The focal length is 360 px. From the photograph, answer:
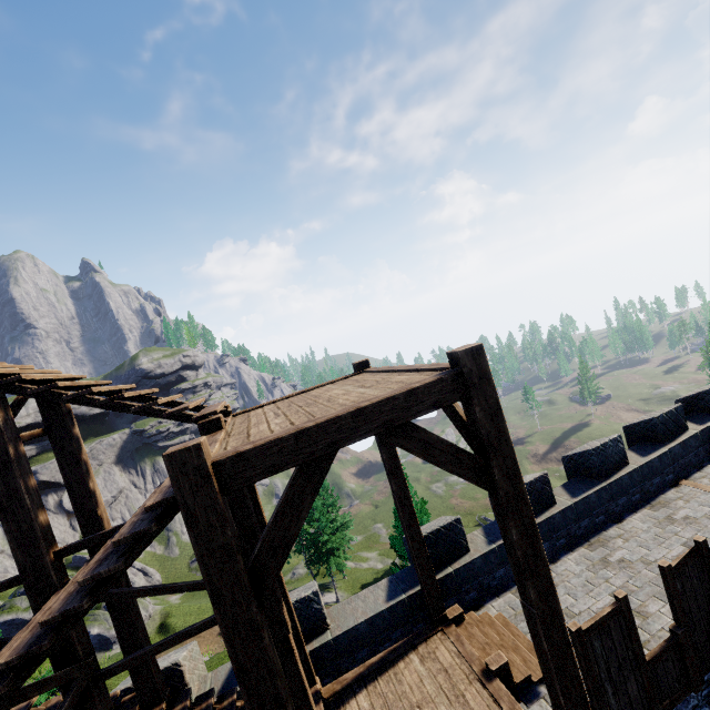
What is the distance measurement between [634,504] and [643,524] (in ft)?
2.94

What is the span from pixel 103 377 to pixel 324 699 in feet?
299

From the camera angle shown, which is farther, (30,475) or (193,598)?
(193,598)

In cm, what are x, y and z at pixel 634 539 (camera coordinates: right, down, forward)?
(736, 487, 936)

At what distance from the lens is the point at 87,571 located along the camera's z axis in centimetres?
314

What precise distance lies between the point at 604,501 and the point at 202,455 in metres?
11.7

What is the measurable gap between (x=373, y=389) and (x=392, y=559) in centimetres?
5585

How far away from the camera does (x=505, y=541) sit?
13.3 feet

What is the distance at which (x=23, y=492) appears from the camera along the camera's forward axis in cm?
433

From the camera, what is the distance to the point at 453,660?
6.91 m

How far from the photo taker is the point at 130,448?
73688 mm

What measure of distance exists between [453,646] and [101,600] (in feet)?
21.4

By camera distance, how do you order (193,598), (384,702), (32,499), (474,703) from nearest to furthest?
(32,499) < (474,703) < (384,702) < (193,598)

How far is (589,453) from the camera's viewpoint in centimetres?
1061

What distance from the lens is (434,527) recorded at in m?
9.09

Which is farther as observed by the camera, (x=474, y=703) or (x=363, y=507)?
(x=363, y=507)

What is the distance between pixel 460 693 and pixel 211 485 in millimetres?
6640

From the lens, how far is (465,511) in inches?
2500

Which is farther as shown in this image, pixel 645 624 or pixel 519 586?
pixel 645 624

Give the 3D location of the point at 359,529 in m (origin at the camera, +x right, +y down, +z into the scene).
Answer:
(0.95, 33.25, 67.56)

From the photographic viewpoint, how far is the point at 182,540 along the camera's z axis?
67.0 meters

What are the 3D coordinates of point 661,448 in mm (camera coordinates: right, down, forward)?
(9721, 2971, 11250)

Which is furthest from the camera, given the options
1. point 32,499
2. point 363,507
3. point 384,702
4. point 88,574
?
point 363,507
